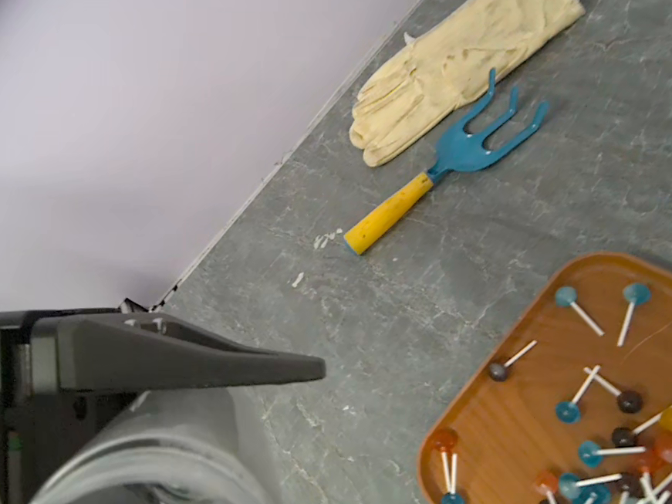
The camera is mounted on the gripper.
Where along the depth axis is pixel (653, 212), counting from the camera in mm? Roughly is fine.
roughly 429 mm
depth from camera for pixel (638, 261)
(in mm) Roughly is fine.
roughly 403 mm
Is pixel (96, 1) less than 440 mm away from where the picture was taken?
no
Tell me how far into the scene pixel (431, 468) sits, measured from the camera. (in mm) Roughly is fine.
roughly 411 mm
